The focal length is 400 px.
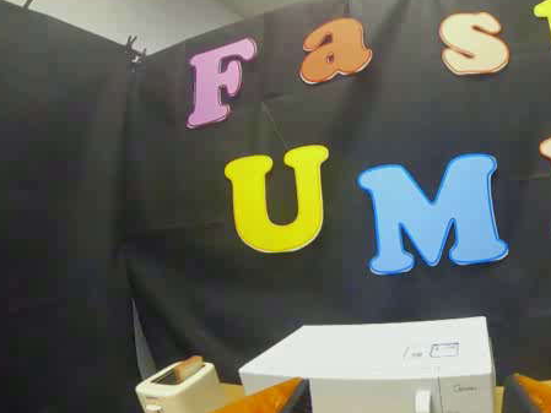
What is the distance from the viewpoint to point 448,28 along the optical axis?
95.0 centimetres

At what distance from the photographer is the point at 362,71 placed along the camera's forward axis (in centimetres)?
104.4

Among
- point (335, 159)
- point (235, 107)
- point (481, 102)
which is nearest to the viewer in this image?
point (481, 102)

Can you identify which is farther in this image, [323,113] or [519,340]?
[323,113]

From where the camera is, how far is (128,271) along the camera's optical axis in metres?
1.302

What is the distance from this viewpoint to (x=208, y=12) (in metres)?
2.381

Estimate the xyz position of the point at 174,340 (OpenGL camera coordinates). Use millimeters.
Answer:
(-351, -470, -1209)

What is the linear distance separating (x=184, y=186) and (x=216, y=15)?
72.52 inches

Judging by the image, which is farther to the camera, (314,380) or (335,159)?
(335,159)

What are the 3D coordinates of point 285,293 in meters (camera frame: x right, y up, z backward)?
(0.019, -0.265, -1.061)

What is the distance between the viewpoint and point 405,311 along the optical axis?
909 millimetres

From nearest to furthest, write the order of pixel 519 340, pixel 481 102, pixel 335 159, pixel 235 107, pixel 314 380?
pixel 314 380, pixel 519 340, pixel 481 102, pixel 335 159, pixel 235 107

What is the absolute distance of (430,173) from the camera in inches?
36.26

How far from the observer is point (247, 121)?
46.59 inches

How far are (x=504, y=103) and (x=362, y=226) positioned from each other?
20.18 inches

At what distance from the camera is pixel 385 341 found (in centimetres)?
65.6

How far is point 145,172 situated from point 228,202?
14.39 inches

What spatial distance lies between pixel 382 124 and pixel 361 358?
678 millimetres

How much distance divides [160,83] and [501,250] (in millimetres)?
1269

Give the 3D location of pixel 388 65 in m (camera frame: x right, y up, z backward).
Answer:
(0.283, 0.448, -1.012)

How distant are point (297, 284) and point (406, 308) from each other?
0.971ft

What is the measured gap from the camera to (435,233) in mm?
898
